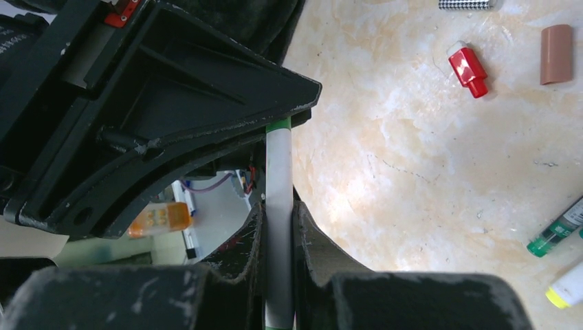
So which is further, the spot at column 82, row 189 or the spot at column 542, row 293?
Answer: the spot at column 542, row 293
The spot at column 511, row 228 and the spot at column 339, row 36: which of them is farther from the lens?
Answer: the spot at column 339, row 36
In this photo, does the spot at column 71, row 130 lie less than 6 inches from the point the shot was taken from? Return a boolean.
Answer: true
Depth reading at the spot at column 569, row 131 (inches)?
Answer: about 6.5 inches
The spot at column 560, row 84 is how far from the camera (inches)?
Answer: about 6.5 inches
The spot at column 71, row 130 to the spot at column 542, row 293, how far (inches)?
Answer: about 10.3 inches
